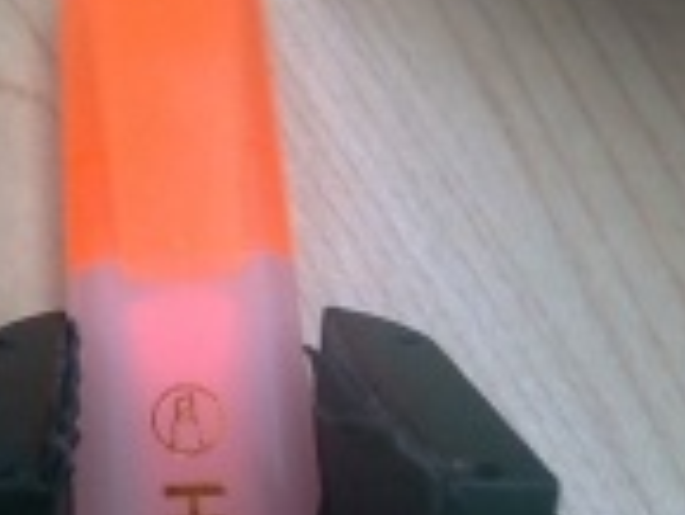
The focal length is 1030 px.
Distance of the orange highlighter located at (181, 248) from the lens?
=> 9.3 cm.
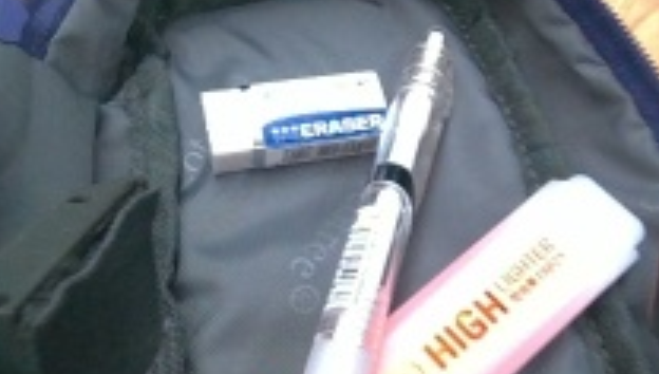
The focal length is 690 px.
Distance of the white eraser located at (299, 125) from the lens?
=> 15.9 cm.
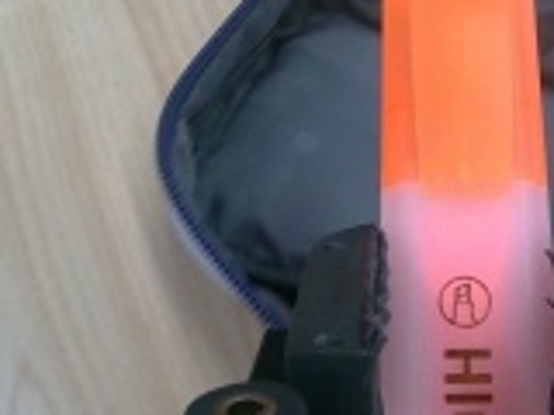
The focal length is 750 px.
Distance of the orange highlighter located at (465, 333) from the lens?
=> 8.6 cm.
